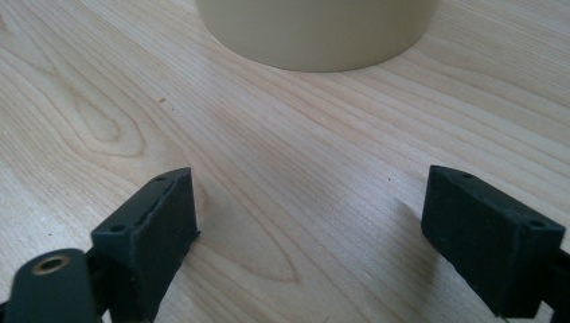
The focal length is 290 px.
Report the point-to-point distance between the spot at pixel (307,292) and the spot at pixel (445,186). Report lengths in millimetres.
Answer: 52 millimeters
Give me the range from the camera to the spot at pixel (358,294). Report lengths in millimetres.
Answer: 91 millimeters
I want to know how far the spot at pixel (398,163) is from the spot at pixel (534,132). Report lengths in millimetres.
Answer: 61 millimeters
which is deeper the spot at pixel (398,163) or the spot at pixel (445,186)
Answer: the spot at pixel (398,163)
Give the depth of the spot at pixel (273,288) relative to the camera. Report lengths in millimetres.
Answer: 92 millimeters
